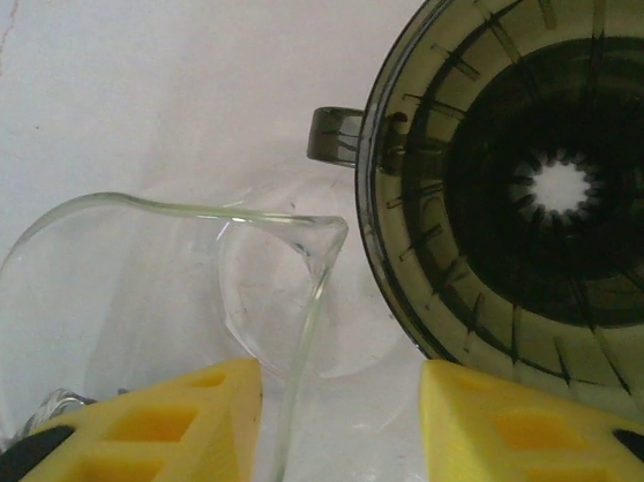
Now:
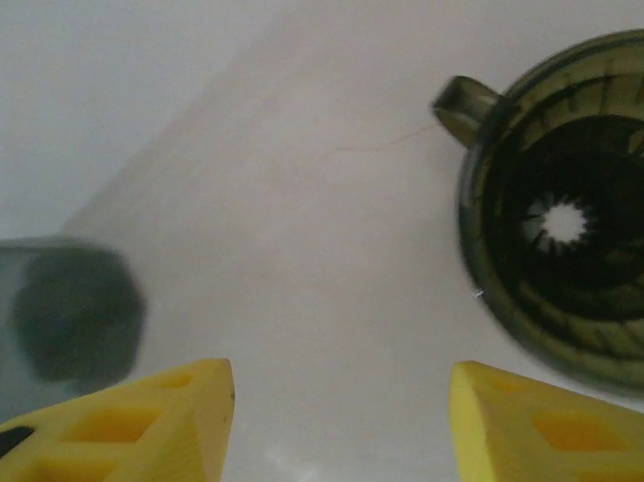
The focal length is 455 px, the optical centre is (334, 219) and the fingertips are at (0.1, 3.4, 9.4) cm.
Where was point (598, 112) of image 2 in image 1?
[510, 60]
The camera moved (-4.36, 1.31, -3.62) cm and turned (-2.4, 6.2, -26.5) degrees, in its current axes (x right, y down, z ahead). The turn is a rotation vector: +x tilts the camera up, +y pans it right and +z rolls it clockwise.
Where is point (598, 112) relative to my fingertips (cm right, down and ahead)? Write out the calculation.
Match in image 1: (510, 60)
Lens distortion: small
With the camera's turn undone = (510, 60) rotated by (2.4, -6.2, 26.5) degrees = (513, 128)
Disparity in x = 513 - 598 = -85 px
Pixels from centre = 513 - 334 = 179 px
Depth = (focal length * move right - pixels from centre * move ahead) / disparity = (455 * (-4.36) - 179 * (-3.62)) / (-85) = (-1983.8 - (-647.98)) / (-85) = -1335.82 / (-85) = 15.7 cm
Right of the camera = (x - centre x) * depth / focal length = (598 - 334) * 15.7 / 455 = 9.1 cm
Down from the camera = (y - centre y) * depth / focal length = (112 - 219) * 15.7 / 455 = -3.7 cm
From the fingertips = (right, down, depth) - fingertips = (9.1, -3.7, 15.7) - (0.1, 3.4, 9.4) = (9.0, -7.1, 6.3) cm
Between the fingers? no
